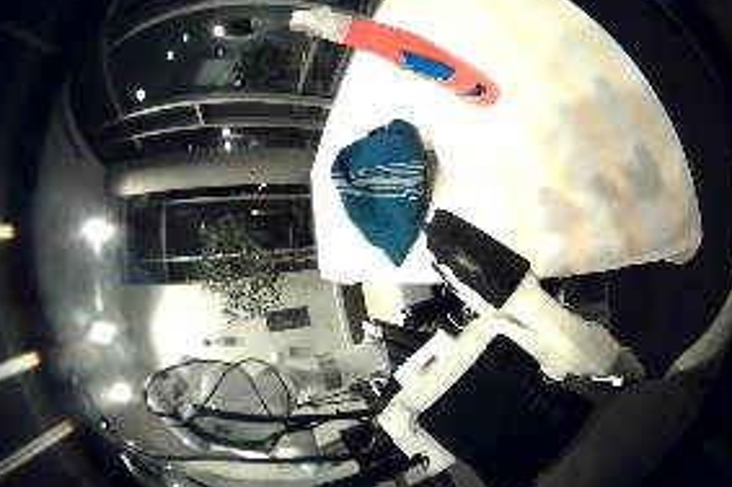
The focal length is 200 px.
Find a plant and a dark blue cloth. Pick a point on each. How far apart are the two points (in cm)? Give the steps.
Plant: at (236, 270), depth ≈ 177.8 cm
Dark blue cloth: at (376, 172), depth ≈ 37.4 cm
Difference in the image plane ≈ 182.1 cm
Depth difference = 177.8 - 37.4 = 140.4 cm
Straight-line distance = √(difference in the image plane² + depth difference²) = √(182.1² + 140.4²) = 229.9 cm
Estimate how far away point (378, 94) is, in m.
0.542
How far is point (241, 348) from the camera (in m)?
2.047
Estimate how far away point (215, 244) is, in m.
1.737
